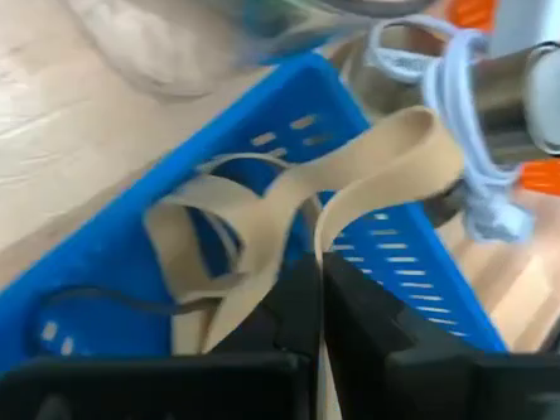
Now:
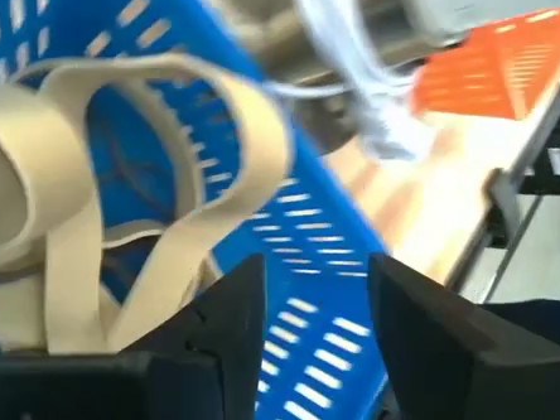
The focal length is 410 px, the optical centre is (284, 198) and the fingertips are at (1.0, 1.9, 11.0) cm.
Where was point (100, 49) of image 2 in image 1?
[263, 143]
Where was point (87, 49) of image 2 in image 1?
[255, 144]
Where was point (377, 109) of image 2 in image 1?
[486, 198]
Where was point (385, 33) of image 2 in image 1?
[500, 138]
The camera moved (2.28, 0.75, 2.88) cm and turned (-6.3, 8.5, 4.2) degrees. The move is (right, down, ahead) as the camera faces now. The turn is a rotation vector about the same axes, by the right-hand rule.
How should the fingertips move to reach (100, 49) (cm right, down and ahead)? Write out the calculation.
Match in image 1: (263, 143)
Lens distortion: small
Without the rotation = (263, 143) rotated by (6.3, -8.5, -4.2) degrees = (194, 99)
Parallax in x = 194 - 100 = 94 px
Pixels from centre = 194 - 284 = -90 px
Depth = (focal length * move right - pixels from centre * move ahead) / parallax = (410 * 2.28 - (-90) * 2.88) / 94 = (934.8 - (-259.2)) / 94 = 1194 / 94 = 12.7 cm
Right of the camera = (x - centre x) * depth / focal length = (100 - 284) * 12.7 / 410 = -5.7 cm
Down from the camera = (y - centre y) * depth / focal length = (49 - 198) * 12.7 / 410 = -4.6 cm
From the fingertips = (right, down, depth) - fingertips = (-5.7, -4.6, 12.7) - (1.0, 1.9, 11.0) = (-6.7, -6.5, 1.7) cm
Is that point where the fingertips would close? no
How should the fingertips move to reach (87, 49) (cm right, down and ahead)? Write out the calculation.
Match in image 1: (255, 144)
Lens distortion: small
Without the rotation = (255, 144) rotated by (6.3, -8.5, -4.2) degrees = (186, 100)
Parallax in x = 186 - 87 = 99 px
Pixels from centre = 186 - 284 = -98 px
Depth = (focal length * move right - pixels from centre * move ahead) / parallax = (410 * 2.28 - (-98) * 2.88) / 99 = (934.8 - (-282.24)) / 99 = 1217.04 / 99 = 12.3 cm
Right of the camera = (x - centre x) * depth / focal length = (87 - 284) * 12.3 / 410 = -5.9 cm
Down from the camera = (y - centre y) * depth / focal length = (49 - 198) * 12.3 / 410 = -4.5 cm
From the fingertips = (right, down, depth) - fingertips = (-5.9, -4.5, 12.3) - (1.0, 1.9, 11.0) = (-6.9, -6.4, 1.3) cm
Is that point where the fingertips would close? no
